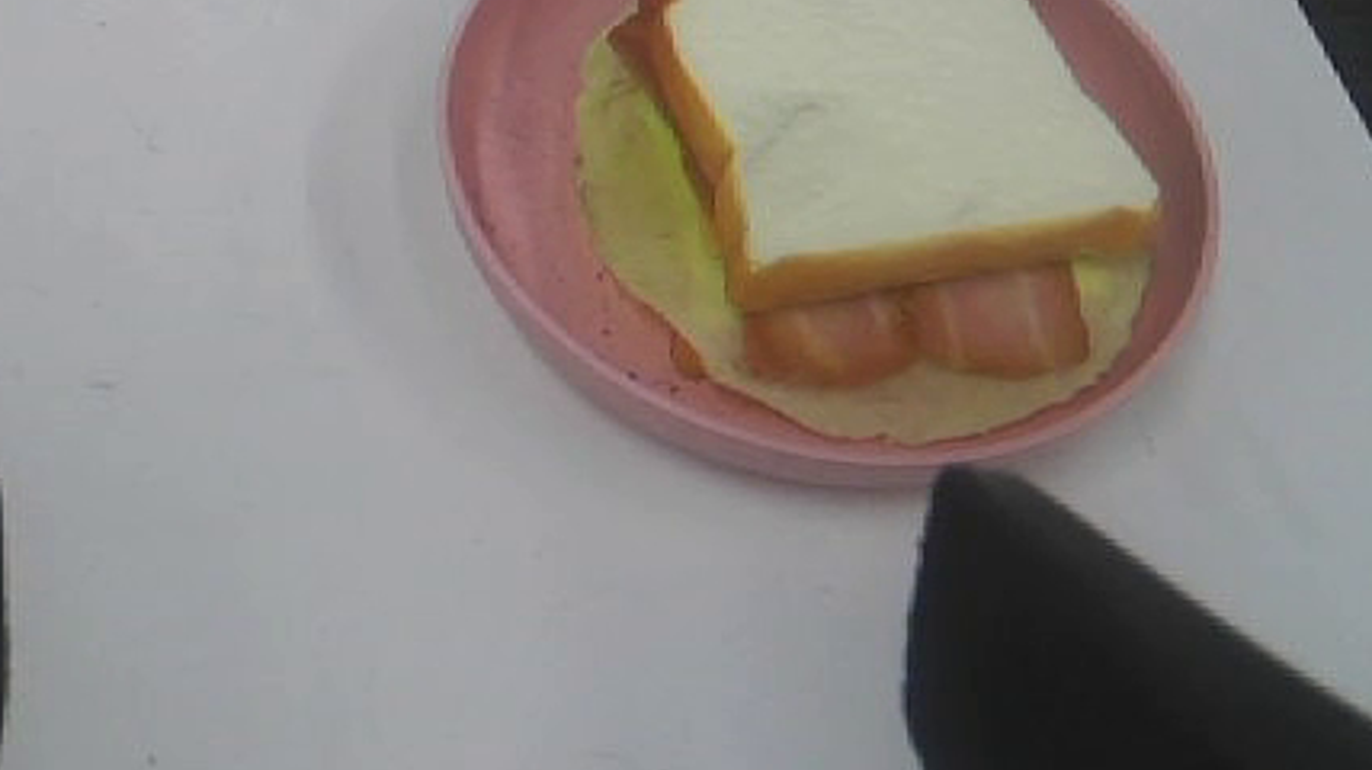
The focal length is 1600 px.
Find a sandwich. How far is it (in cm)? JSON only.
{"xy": [854, 168], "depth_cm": 39.8}
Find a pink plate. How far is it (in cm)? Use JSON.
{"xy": [511, 78], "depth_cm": 46.7}
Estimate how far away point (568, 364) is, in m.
0.400
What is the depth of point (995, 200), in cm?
39.4
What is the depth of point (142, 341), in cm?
42.2
